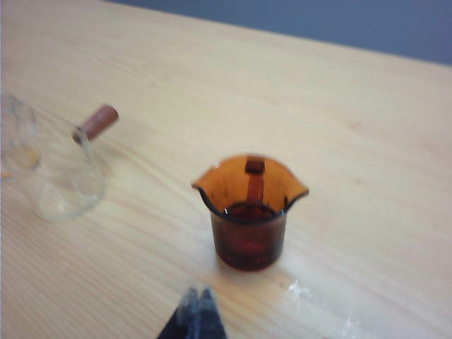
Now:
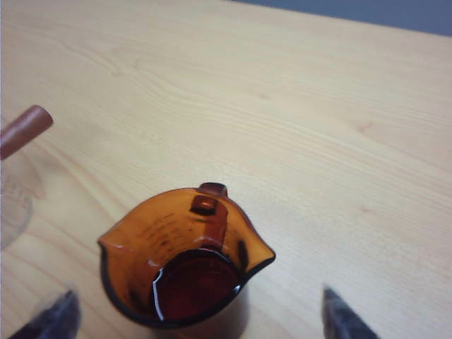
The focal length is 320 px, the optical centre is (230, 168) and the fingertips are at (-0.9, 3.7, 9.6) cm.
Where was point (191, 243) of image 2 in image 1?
[243, 196]
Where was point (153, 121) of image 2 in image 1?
[189, 120]
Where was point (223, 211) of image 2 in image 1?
[268, 169]
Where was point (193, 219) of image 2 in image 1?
[246, 177]
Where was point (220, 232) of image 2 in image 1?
[263, 188]
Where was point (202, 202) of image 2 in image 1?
[253, 163]
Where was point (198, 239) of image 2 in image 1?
[247, 194]
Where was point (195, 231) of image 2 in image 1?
[246, 187]
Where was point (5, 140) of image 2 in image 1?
[87, 128]
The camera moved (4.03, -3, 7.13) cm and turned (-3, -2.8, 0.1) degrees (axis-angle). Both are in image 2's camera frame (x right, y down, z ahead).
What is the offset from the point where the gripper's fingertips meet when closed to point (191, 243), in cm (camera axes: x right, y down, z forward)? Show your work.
In image 1: (243, 196)
Lens distortion: small
With the camera's turn undone = (243, 196) rotated by (3, 2.8, -0.1) degrees = (259, 179)
Parallax in x = 259 − 191 = 68 px
Pixels from centre = 259 − 230 = 29 px
Depth = (focal length × move right − pixels from centre × move ahead) / parallax = (320 × 4.03 − 29 × 7.13) / 68 = (1289.6 − 206.77) / 68 = 1082.83 / 68 = 15.9 cm
Right of the camera = (x − centre x) × depth / focal length = (191 − 230) × 15.9 / 320 = -1.9 cm
Down from the camera = (y − centre y) × depth / focal length = (243 − 168) × 15.9 / 320 = 3.7 cm
Offset = (right, down, depth) − fingertips = (-1.9, 3.7, 15.9) − (-0.9, 3.7, 9.6) = (-1.0, 0.0, 6.3) cm
Between the fingers? no
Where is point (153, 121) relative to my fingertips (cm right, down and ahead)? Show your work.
In image 1: (189, 120)
Lens distortion: small
With the camera's turn undone = (189, 120) rotated by (3, 2.8, -0.1) degrees = (204, 103)
Parallax in x = 204 − 153 = 51 px
Pixels from centre = 204 − 230 = -26 px
Depth = (focal length × move right − pixels from centre × move ahead) / parallax = (320 × 4.03 − (-26) × 7.13) / 51 = (1289.6 − (-185.38)) / 51 = 1474.98 / 51 = 28.9 cm
Right of the camera = (x − centre x) × depth / focal length = (153 − 230) × 28.9 / 320 = -7.0 cm
Down from the camera = (y − centre y) × depth / focal length = (121 − 168) × 28.9 / 320 = -4.2 cm
Offset = (right, down, depth) − fingertips = (-7.0, -4.2, 28.9) − (-0.9, 3.7, 9.6) = (-6.1, -7.9, 19.3) cm
Between the fingers? no
